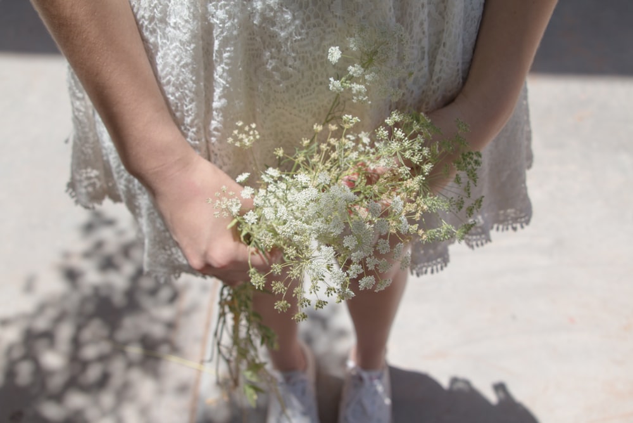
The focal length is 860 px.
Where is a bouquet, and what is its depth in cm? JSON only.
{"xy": [340, 205], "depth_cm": 64.8}
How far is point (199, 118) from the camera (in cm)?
78.8
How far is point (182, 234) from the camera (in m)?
0.78
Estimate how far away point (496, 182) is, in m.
0.91
